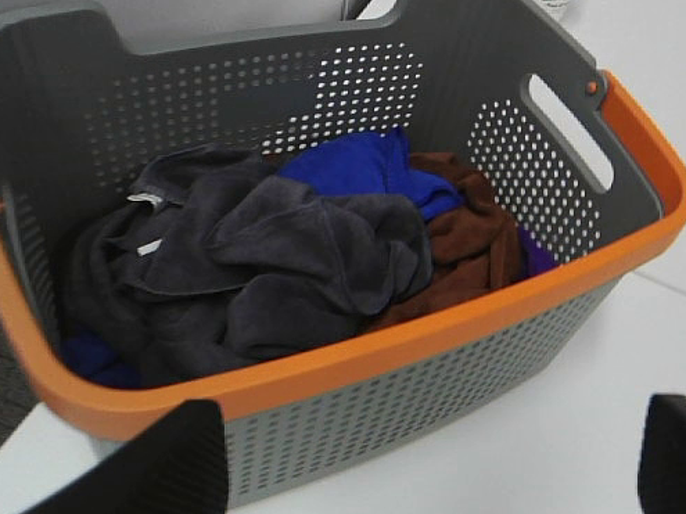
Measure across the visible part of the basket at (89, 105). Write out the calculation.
Real span: about 30.3 cm
Edge pixels: (324, 25), (361, 460)
Span in the image = sqrt((361 - 324)^2 + (460 - 25)^2) = 437 px
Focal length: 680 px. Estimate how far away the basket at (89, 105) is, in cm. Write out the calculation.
Depth = focal length * real span / span in the image = 680 * 30.3 / 437 = 47.1 cm
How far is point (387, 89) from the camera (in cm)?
55.7
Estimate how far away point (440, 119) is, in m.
0.598
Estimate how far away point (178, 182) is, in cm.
50.2
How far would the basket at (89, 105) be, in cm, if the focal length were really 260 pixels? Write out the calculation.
Depth = focal length * real span / span in the image = 260 * 30.3 / 437 = 18.0 cm
